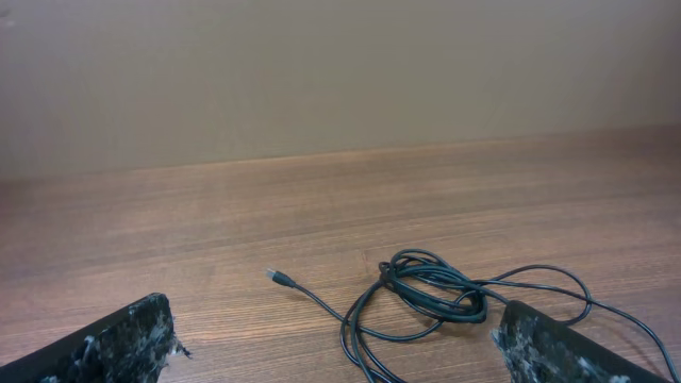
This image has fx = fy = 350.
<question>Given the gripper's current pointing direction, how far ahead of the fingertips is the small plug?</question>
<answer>7.7 inches</answer>
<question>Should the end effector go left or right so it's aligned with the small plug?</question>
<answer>left</answer>
